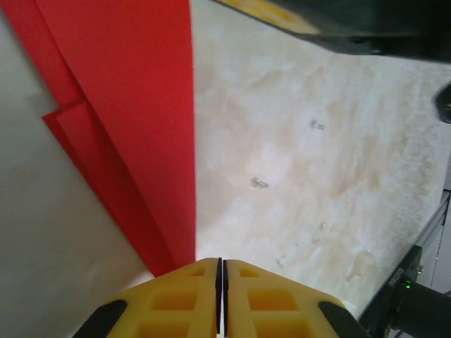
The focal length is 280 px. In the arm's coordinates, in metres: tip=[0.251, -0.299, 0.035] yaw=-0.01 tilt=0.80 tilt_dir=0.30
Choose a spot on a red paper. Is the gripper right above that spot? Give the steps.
Red paper: at (125, 51)
Spot straight below the gripper: (192, 253)
Offset right in the picture ≈ -0.022 m
Offset up in the picture ≈ 0.069 m
Picture right, in the arm's axes = (cos(yaw), sin(yaw)) = (cos(-0.01), sin(-0.01)) = (1.000, -0.010)
Picture up, in the arm's axes = (-sin(yaw), cos(yaw)) = (0.010, 1.000)
Move = offset right × picture right + offset up × picture up = -0.022 × (1.000, -0.010) + 0.069 × (0.010, 1.000) = (-0.021, 0.069) m
New position = tip + move = (0.251, -0.299) + (-0.021, 0.069) = (0.230, -0.230) m
Distance to move = √((-0.021)² + 0.069²) = 0.072 m
Lined up (within 0.02 m)? 0.072 ≥ 0.02, so no
